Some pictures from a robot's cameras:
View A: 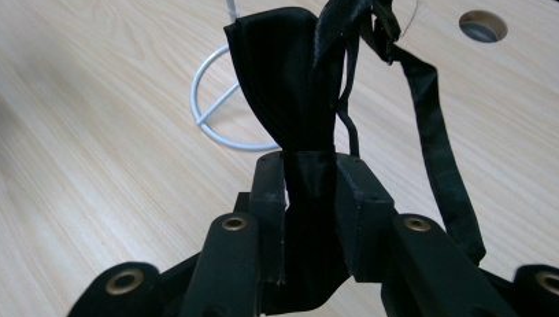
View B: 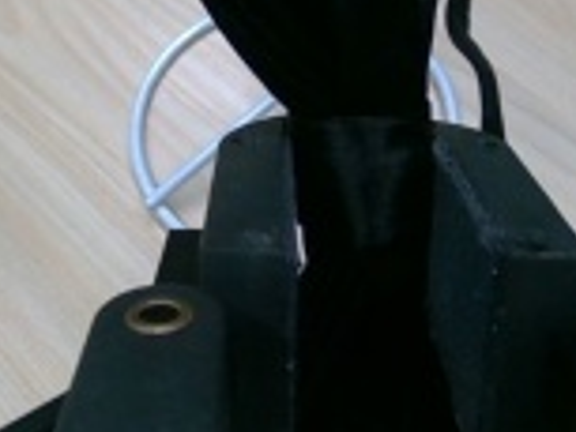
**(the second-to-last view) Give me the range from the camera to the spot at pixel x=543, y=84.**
11.2 in

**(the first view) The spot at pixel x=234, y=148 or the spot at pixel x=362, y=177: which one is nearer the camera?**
the spot at pixel x=362, y=177

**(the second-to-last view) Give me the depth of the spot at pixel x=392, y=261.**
2.8 in

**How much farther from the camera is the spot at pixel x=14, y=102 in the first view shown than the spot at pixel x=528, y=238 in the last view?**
9.3 in

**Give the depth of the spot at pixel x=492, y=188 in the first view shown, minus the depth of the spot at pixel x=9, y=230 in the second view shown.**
-3.0 in

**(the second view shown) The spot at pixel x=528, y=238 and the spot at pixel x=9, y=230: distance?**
11.0 in

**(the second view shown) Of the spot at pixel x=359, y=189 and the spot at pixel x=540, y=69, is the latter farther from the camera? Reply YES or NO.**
YES

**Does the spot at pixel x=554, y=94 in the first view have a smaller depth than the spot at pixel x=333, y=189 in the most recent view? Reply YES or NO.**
NO

